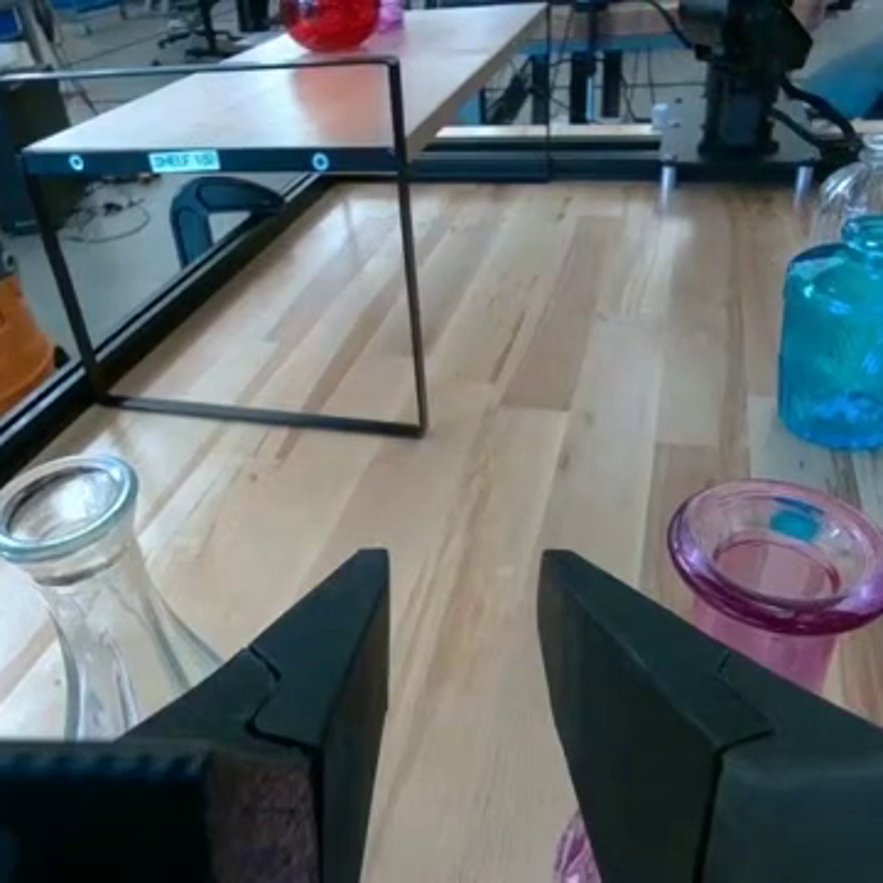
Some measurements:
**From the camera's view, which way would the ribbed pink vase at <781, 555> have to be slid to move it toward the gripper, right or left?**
left

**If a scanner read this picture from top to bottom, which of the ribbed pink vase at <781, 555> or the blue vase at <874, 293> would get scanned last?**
the ribbed pink vase

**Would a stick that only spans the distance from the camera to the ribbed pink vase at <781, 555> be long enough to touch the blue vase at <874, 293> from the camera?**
no

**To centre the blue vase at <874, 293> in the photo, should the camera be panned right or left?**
right

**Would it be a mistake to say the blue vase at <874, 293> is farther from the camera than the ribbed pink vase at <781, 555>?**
no

